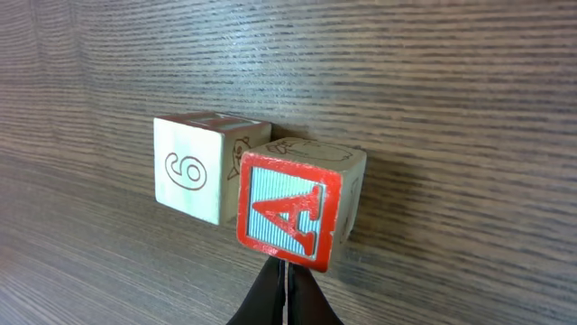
Q1. What's the distance to the spot at pixel (287, 259) from the camera position?
Options: 1.3 inches | 0.9 inches | 2.1 inches | 3.3 inches
A1. 3.3 inches

Q2. Distance of the spot at pixel (440, 138) from camera < 7 inches?
Options: No | Yes
A2. Yes

Q3. Which sits in front relative to the camera, the spot at pixel (112, 106) or the cube at (288, 209)?
Options: the cube at (288, 209) | the spot at pixel (112, 106)
A3. the cube at (288, 209)

